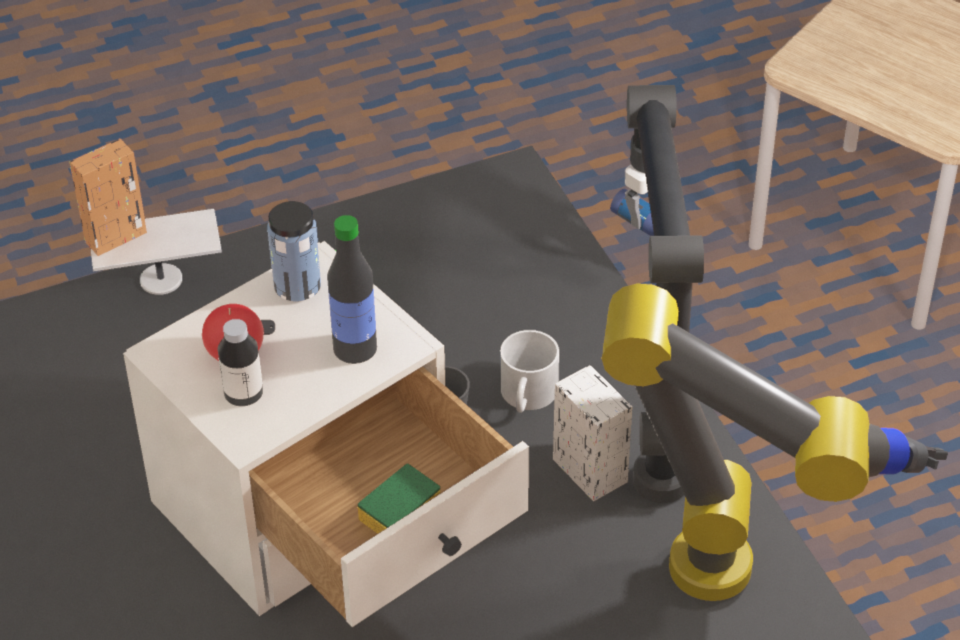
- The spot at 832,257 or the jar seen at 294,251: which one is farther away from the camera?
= spot at 832,257
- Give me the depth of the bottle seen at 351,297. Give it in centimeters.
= 276
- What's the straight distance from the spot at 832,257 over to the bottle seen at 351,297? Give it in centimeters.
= 180
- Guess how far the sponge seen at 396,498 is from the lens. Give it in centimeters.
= 283
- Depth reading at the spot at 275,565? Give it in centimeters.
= 288
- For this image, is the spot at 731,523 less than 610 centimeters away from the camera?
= Yes
